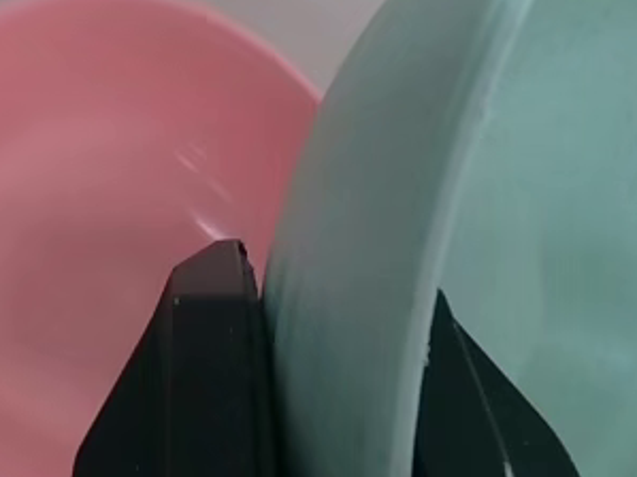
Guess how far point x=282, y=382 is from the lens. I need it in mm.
Approximately 72 millimeters.

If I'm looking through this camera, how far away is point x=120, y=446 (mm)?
64 millimeters, roughly.

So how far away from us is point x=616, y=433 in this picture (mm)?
About 154 millimeters.

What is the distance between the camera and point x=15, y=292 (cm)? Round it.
21 centimeters from the camera.

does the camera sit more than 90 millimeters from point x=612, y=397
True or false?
true

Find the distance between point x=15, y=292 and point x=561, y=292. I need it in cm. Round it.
Looks like 14 centimeters.

